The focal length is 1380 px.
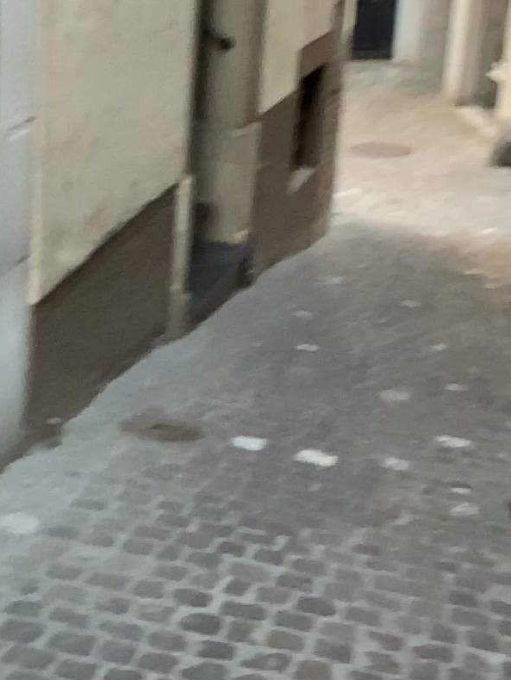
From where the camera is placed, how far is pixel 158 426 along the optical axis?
4.25 m

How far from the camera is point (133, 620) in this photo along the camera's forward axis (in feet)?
9.94

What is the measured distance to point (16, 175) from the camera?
336 cm

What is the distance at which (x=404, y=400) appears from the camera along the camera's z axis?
498 centimetres

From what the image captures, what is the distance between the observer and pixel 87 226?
402 cm

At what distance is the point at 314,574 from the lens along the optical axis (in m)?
3.42

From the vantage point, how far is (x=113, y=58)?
155 inches

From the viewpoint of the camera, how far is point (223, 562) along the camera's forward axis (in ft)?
11.2
